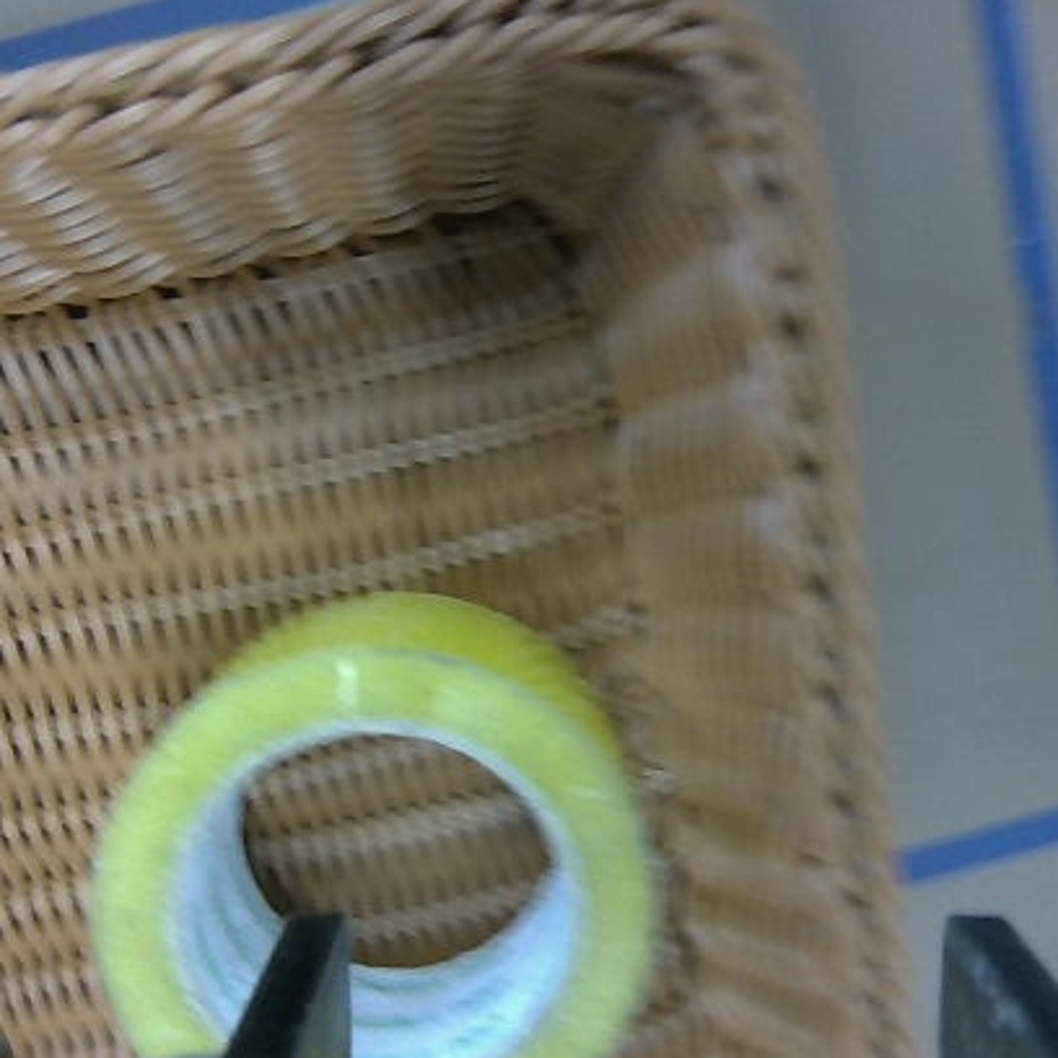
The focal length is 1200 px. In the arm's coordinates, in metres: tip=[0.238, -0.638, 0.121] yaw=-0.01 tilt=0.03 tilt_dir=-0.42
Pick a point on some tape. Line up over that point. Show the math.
Tape: at (473, 1043)
Where the gripper would land: (604, 790)
Error right in the picture ≈ -0.026 m
Error up in the picture ≈ -0.059 m
Picture right, in the arm's axes = (cos(yaw), sin(yaw)) = (cos(-0.01), sin(-0.01)) = (1.000, -0.010)
Picture up, in the arm's axes = (-sin(yaw), cos(yaw)) = (0.010, 1.000)
Move = error right × picture right + error up × picture up = -0.026 × (1.000, -0.010) + (-0.059) × (0.010, 1.000) = (-0.027, -0.059) m
New position = tip + move = (0.238, -0.638) + (-0.027, -0.059) = (0.211, -0.697) m
Distance to move = √((-0.027)² + (-0.059)²) = 0.065 m
Lined up before the move (within 0.02 m)? 0.065 ≥ 0.02, so no
